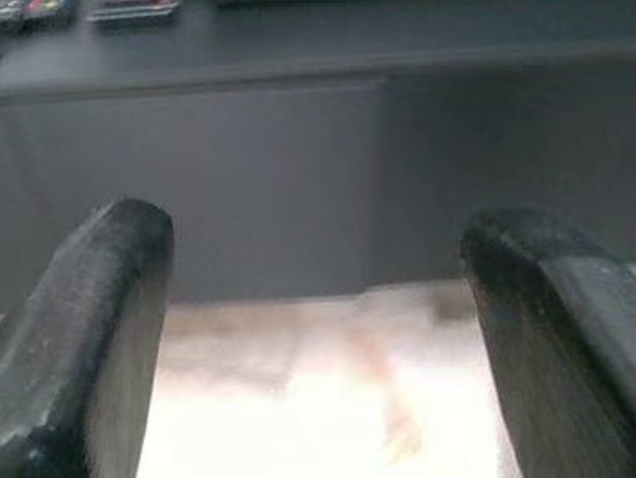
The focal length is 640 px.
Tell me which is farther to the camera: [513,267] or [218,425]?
[218,425]

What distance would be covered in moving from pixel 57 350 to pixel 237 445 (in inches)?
37.36

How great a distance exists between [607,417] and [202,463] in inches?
37.36

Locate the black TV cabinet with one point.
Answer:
(240, 176)

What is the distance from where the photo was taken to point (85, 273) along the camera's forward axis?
7.0 centimetres

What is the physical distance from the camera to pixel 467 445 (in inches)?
37.34

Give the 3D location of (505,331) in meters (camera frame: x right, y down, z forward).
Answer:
(0.025, 0.012, 0.088)

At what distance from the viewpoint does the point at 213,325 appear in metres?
1.119

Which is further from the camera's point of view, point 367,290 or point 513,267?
point 367,290

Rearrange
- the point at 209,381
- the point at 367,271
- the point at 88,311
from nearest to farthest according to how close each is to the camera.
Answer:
the point at 88,311, the point at 367,271, the point at 209,381

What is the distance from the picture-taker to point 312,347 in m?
1.075

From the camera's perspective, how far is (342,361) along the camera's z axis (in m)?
1.052

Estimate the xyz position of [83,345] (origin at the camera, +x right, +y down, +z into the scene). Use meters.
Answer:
(-0.023, 0.010, 0.062)

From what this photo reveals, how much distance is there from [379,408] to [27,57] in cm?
69.3

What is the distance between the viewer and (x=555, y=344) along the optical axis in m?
0.073

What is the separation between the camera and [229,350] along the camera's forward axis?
1078 mm

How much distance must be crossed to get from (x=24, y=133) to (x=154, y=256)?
2.126 feet

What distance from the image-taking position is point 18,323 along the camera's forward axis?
6.4cm
